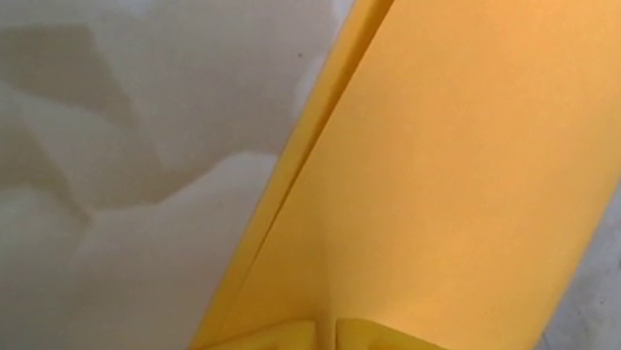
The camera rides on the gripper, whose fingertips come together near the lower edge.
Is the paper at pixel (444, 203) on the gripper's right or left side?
right

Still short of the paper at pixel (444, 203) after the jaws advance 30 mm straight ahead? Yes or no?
no

